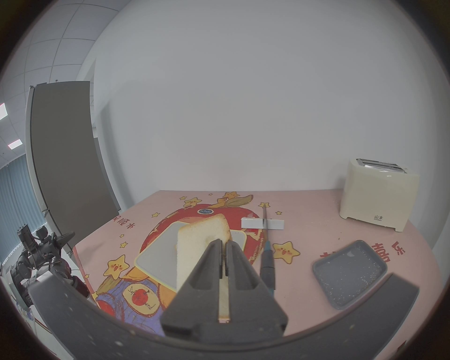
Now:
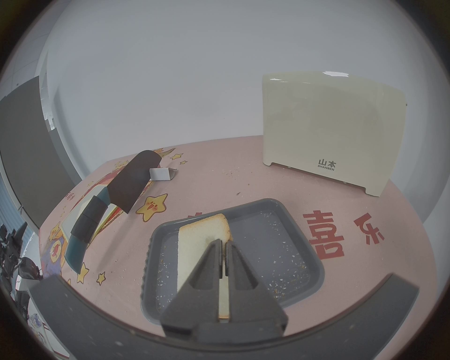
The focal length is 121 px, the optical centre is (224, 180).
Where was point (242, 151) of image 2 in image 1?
[320, 205]
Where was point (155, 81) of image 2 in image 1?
[241, 133]
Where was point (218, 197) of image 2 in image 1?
[329, 242]
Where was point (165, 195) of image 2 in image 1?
[289, 242]
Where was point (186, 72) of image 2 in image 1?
[273, 133]
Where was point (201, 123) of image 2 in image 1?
[279, 177]
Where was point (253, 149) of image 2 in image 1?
[326, 204]
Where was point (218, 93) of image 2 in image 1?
[297, 155]
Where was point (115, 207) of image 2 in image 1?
hidden
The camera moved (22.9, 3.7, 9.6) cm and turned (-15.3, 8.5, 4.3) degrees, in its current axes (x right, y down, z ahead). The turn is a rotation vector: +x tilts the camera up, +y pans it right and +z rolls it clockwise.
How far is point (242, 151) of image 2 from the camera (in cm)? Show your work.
In image 1: (320, 205)
Lens distortion: too large to triangulate
Depth by eye ≈ 29.9 cm
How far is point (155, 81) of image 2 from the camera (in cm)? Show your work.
In image 1: (241, 133)
Lens distortion: too large to triangulate
Depth by eye ≈ 31.9 cm
